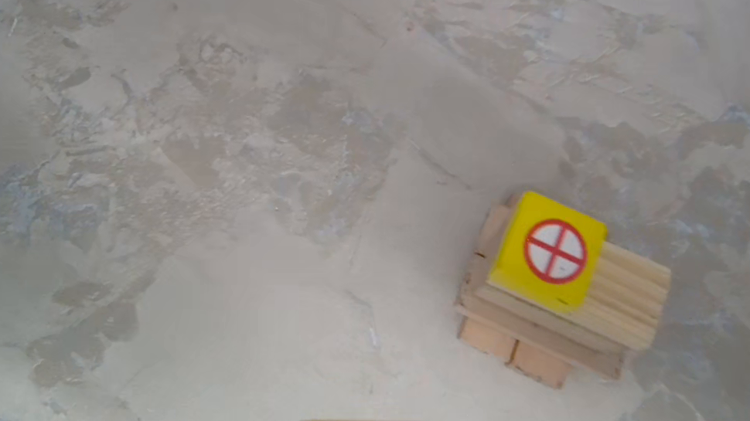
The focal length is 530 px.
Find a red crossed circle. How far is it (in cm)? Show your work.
Pixel: (561, 250)
Opposite edges: (523, 251), (587, 251)
Size in the image = 587 - 523 = 64 px
True size ≈ 2.1 cm
Distance = focal length × true size / size in the image = 530 × 2.1 / 64 = 17.4 cm
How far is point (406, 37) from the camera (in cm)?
30.3
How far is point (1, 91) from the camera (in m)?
0.305
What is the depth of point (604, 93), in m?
0.289
